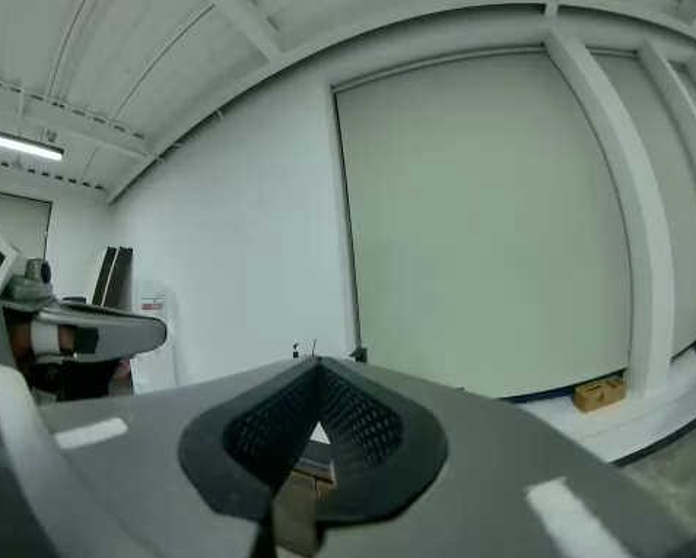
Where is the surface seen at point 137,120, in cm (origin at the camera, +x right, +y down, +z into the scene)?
(-197.0, -145.8, 117.6)

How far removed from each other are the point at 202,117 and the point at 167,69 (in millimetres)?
494

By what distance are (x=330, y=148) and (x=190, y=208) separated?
4.115ft

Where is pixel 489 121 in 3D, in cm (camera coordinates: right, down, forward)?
(78.0, -79.5, 89.3)

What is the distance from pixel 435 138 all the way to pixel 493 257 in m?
0.685

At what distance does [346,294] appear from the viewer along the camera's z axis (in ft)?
3.559

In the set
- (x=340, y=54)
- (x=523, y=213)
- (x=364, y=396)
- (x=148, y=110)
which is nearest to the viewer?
(x=364, y=396)

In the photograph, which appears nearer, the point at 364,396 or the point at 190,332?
the point at 364,396

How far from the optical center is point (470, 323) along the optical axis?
3.297 feet

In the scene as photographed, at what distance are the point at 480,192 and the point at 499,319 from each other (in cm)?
61.1

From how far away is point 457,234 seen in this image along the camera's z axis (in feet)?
3.310

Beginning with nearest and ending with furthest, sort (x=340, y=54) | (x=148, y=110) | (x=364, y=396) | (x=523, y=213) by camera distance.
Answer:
1. (x=364, y=396)
2. (x=523, y=213)
3. (x=340, y=54)
4. (x=148, y=110)

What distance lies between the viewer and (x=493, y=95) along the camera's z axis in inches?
33.88

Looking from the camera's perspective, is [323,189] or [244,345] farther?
[244,345]

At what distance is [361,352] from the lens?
840 mm

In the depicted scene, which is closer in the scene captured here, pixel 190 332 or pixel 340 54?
pixel 340 54

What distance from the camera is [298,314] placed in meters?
1.120

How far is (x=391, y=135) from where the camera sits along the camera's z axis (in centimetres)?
108.3

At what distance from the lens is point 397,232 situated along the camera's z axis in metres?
1.110

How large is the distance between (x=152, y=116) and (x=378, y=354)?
270.5 centimetres

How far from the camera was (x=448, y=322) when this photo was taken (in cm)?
104.2

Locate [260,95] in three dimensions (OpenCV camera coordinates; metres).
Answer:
(-0.620, -1.343, 1.194)

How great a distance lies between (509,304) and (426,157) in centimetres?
84.0
